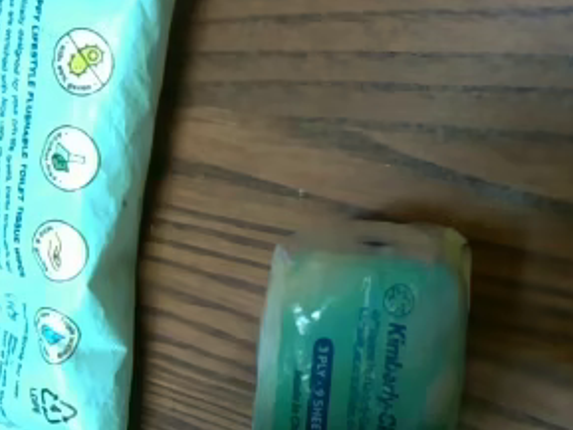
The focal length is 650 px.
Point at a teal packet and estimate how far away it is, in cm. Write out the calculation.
Pixel: (363, 329)
Edge pixels: (254, 410), (455, 426)
Size in pixels = sqrt((455 - 254)**2 + (426 - 410)**2) = 202 px
True size ~ 2.7 cm
Depth = focal length * true size / size in pixels = 650 * 2.7 / 202 = 8.7 cm
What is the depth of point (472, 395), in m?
0.127
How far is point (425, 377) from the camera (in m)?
0.080
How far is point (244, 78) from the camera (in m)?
0.139
